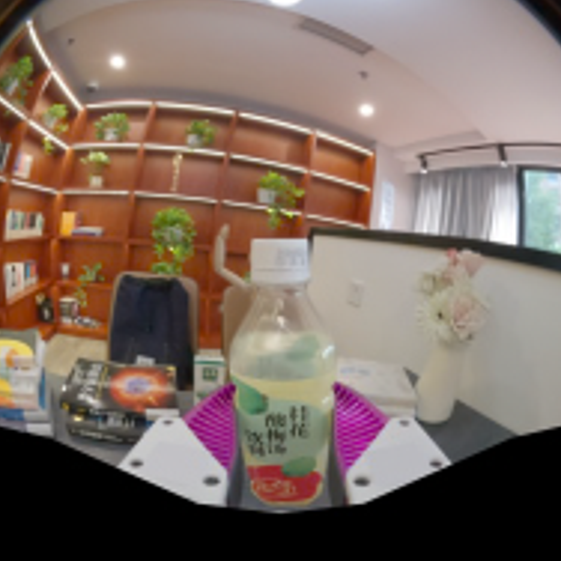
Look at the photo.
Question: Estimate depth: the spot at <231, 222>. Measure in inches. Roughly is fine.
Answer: 94 in

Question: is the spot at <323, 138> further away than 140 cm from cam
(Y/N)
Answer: Y

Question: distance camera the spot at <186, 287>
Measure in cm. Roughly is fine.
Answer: 95 cm

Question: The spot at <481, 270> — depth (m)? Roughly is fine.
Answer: 0.52 m

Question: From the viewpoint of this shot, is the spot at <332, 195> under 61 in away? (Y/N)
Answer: N

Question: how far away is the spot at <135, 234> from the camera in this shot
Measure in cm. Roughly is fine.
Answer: 211 cm

